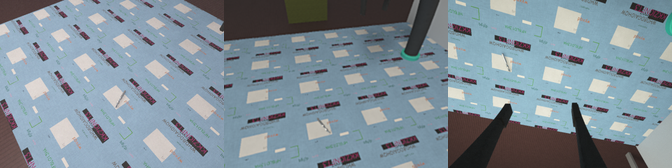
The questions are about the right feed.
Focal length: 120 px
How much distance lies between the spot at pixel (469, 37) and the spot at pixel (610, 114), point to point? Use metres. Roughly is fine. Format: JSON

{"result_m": 0.63}

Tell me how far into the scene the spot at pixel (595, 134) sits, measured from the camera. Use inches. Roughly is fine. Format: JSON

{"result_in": 24}

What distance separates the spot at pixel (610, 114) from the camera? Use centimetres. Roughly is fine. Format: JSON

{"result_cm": 54}

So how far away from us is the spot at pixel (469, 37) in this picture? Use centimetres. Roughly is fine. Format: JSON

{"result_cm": 38}

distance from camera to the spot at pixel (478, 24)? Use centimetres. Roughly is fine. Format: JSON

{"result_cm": 36}

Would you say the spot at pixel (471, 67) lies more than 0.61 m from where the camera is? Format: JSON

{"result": false}

